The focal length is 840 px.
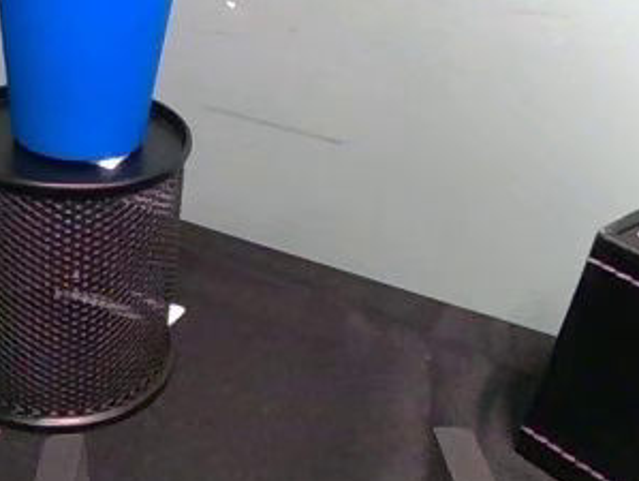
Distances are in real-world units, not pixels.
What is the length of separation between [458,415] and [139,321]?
5.24 inches

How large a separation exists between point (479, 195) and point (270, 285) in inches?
12.00

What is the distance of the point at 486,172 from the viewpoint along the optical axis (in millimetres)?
649

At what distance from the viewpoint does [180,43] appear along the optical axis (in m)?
0.68

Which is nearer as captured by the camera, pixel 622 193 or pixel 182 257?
pixel 182 257

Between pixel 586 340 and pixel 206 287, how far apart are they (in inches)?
6.45

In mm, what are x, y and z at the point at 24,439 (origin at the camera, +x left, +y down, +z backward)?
(101, 69, -283)

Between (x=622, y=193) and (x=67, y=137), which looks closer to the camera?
(x=67, y=137)

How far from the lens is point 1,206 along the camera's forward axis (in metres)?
0.24

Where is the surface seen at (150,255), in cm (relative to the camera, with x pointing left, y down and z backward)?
(5.6, 0.5, -27.3)

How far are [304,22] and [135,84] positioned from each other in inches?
15.97

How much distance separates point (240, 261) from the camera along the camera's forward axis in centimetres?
40.6

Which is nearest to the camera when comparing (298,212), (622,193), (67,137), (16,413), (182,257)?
(67,137)

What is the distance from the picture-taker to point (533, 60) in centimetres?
60.2

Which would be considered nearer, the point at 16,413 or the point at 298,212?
the point at 16,413

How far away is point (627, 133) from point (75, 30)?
46.7 centimetres

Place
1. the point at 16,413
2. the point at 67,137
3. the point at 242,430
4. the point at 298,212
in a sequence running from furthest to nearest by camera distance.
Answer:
the point at 298,212 → the point at 242,430 → the point at 16,413 → the point at 67,137

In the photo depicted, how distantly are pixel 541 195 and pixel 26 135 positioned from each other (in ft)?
1.52

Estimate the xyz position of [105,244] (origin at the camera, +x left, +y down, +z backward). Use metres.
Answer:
(0.066, 0.001, -0.254)

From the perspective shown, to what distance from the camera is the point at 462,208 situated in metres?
0.67

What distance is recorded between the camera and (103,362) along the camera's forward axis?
281mm

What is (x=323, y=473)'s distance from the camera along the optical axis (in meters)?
0.30

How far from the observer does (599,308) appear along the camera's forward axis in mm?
290
